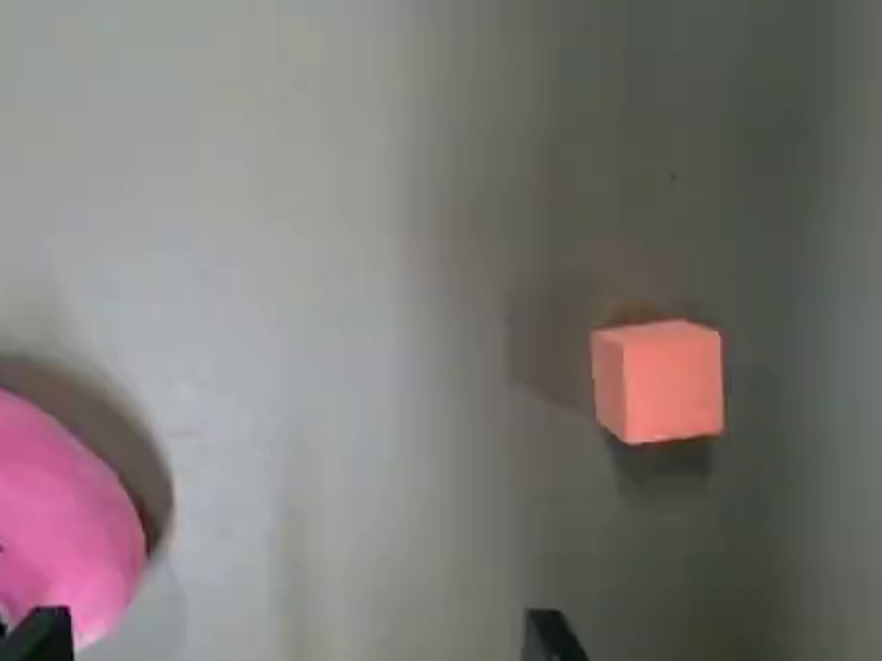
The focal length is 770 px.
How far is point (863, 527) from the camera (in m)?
0.541
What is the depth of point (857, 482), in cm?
53.4
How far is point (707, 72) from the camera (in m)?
0.477
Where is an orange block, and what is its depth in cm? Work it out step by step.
Position in the image: (658, 371)
Endpoints: (595, 386), (721, 377)
Apparent span = √((721 − 595)² + (386 − 377)²) = 126 px
Actual span ≈ 7.6 cm
Depth = focal length × actual span ÷ apparent span = 770 × 7.6 ÷ 126 = 46.4 cm
